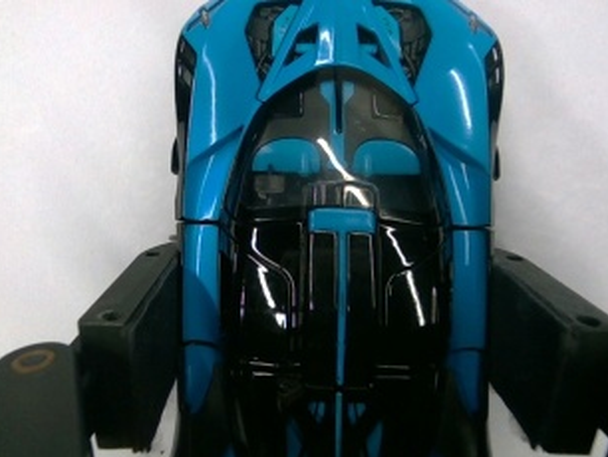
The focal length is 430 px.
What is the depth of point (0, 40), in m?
0.14
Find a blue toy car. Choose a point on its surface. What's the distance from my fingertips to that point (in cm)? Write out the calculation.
Where the fingertips would meet: pixel (317, 263), depth ≈ 11.2 cm
Blue toy car: pixel (338, 94), depth ≈ 8.1 cm
Forward = object depth − fingertip depth = 8.1 − 11.2 = -3.1 cm
Right of the fingertips ≈ 0.2 cm
Down from the fingertips ≈ -3.4 cm
Distance = √(forward² + right² + down²) = √((-3.1)² + 0.2² + (-3.4)²) = 4.6 cm
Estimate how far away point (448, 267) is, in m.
0.08
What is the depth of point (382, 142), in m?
0.08
